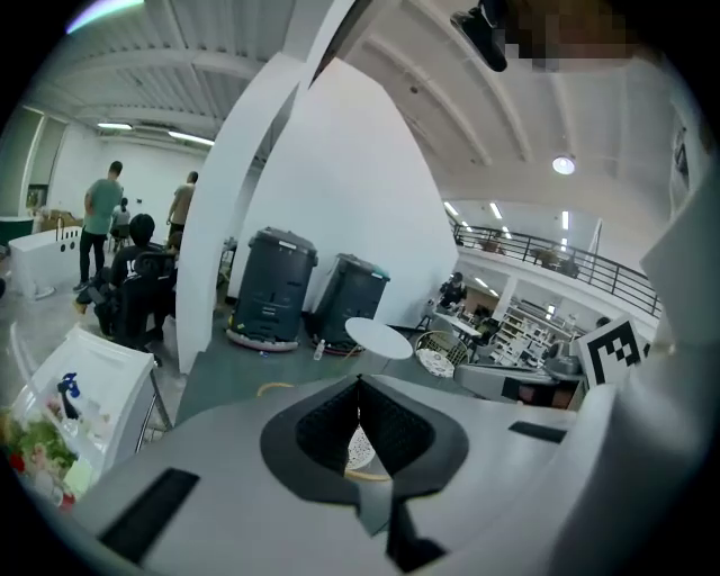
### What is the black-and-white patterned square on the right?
A printed fiducial marker

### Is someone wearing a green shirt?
Yes, on the left.

### I want to know how far the surface at (354, 216) is from the camera. Give it in centimetres. Roughly is fine. Format: JSON
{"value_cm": 219}

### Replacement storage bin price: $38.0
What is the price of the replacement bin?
$38.0

### what is distance of the surface at (404, 303) to the camera
Give it in centimetres. Roughly is fine. Format: JSON
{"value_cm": 316}

### How far into the scene is the table at (379, 339), counting from the camera (centimetres)? Roughly is fine. Format: JSON
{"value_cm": 109}

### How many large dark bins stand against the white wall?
There are two large dark bins.

